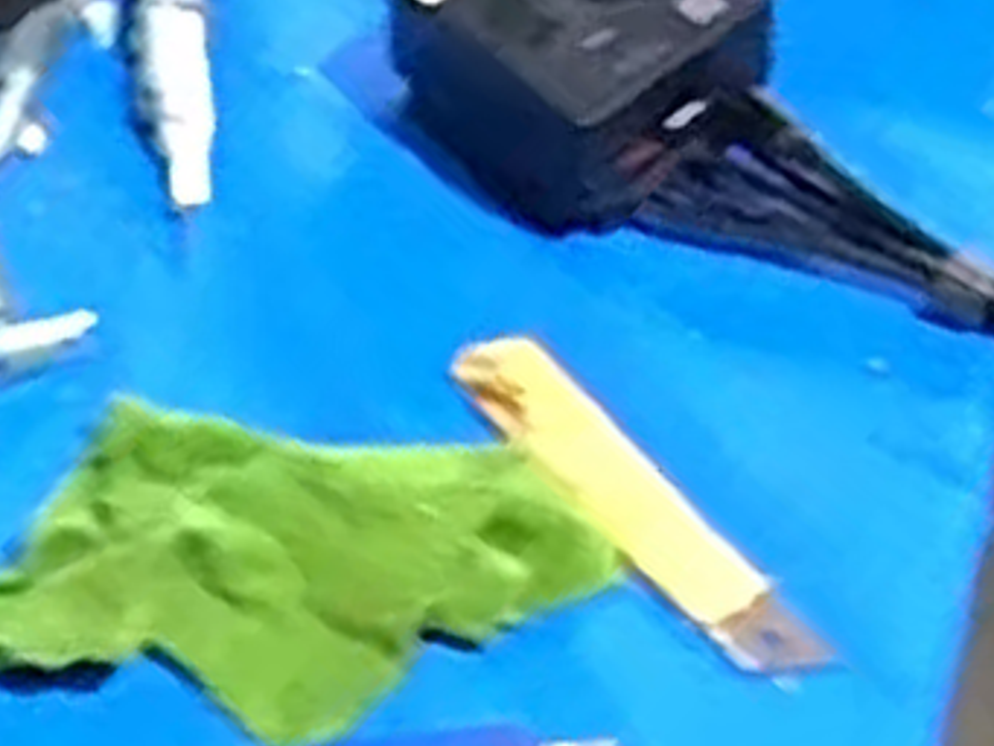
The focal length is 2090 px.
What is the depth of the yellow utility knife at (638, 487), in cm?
48.9
